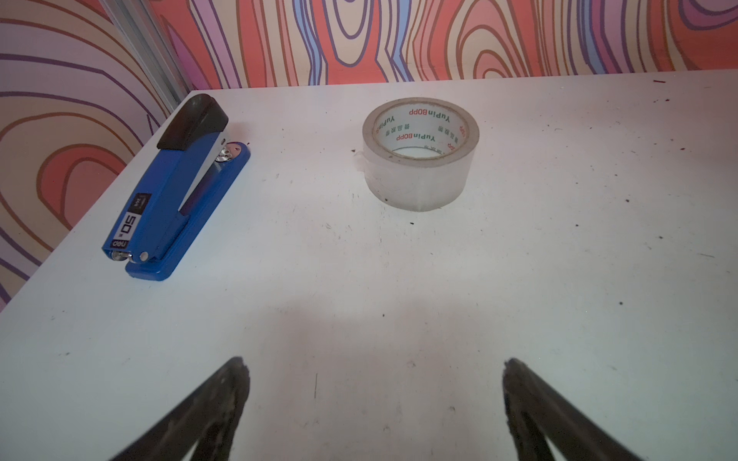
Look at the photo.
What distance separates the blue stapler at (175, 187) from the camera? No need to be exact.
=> 0.20 metres
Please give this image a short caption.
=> Blue stapler and clear tape roll on a white table
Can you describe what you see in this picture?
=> A blue stapler with a dark top end and a roll of clear tape sit on a white, speckled surface in front of a colourful swirly-patterned backdrop, with two dark gripper fingers at the bottom edge.
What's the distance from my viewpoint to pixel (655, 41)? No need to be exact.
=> 0.36 metres
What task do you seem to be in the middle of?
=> I can't tell for sure, but I may be about to pick up the stapler or the tape roll, as my gripper is open and empty.
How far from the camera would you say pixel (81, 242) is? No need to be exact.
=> 0.22 metres
